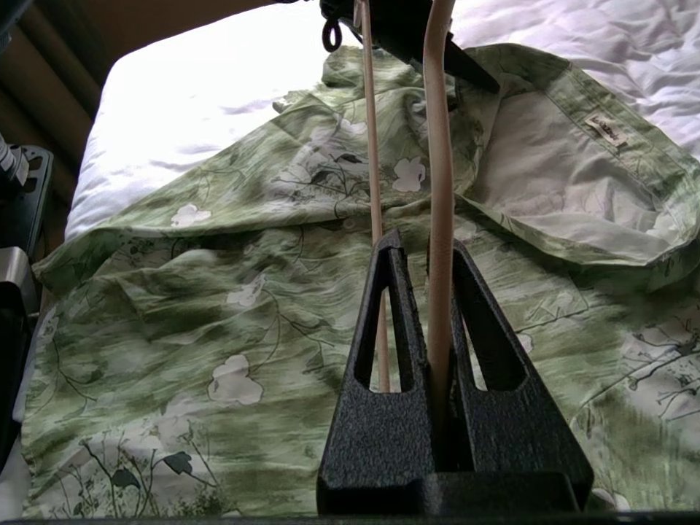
> Need depth of pixel (110, 242) from the camera.
A: 0.865 m
B: 0.508 m
B
> Which lies at a shorter distance from the camera: pixel (282, 203) or pixel (266, 53)?
A: pixel (266, 53)
B: pixel (282, 203)
B
> I need the depth offset of pixel (504, 95) relative to pixel (167, 351), please.
A: 0.058 m
B: 0.093 m
B
> Of pixel (658, 251) and pixel (675, 421), which has the smaller depth?
A: pixel (675, 421)
B: pixel (658, 251)
A
> Taking depth into account, what's the distance between pixel (282, 203) and pixel (504, 95)?
A: 0.508 m
B: 0.277 m
B
